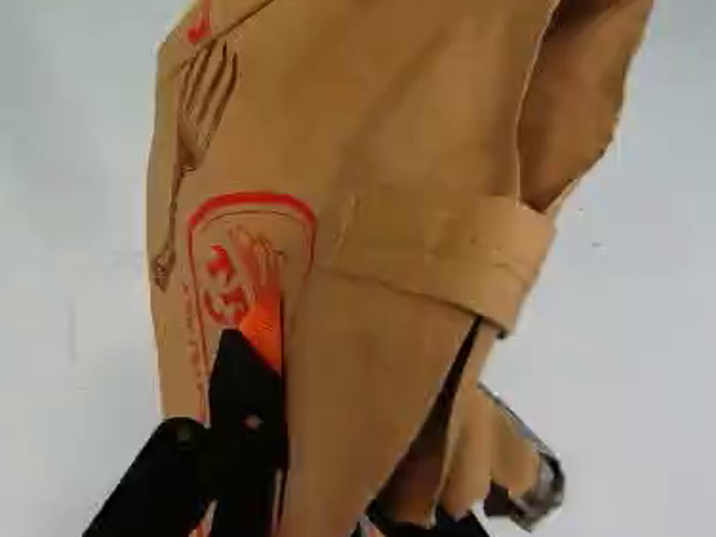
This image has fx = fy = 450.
Input: Which one is deeper in the image, the surface at (4, 450) or the surface at (646, 277)?
Output: the surface at (646, 277)
Input: If you measured straight from the surface at (96, 189) to the surface at (414, 448) with a ruler, what would you get? I need it in cm. Don't use digits.
Output: sixty-three centimetres
Input: When you look at this picture and think about how far things are from the camera, which would you say is nearer, the surface at (96, 189) or the surface at (570, 298)?
Output: the surface at (96, 189)
Input: Is the surface at (579, 311) in front of the surface at (414, 448), as seen from the camera?
Output: no
Input: In the actual world, the surface at (604, 423) is how far from the surface at (646, 277)? I need it in cm. Don't use digits.
Output: twenty-six centimetres
Input: how about the surface at (604, 423), is it farther than 62 centimetres from the camera
Output: yes
Input: need distance the surface at (4, 450) to the surface at (570, 298)
I need it in cm. Don't use digits.
Output: eighty-seven centimetres
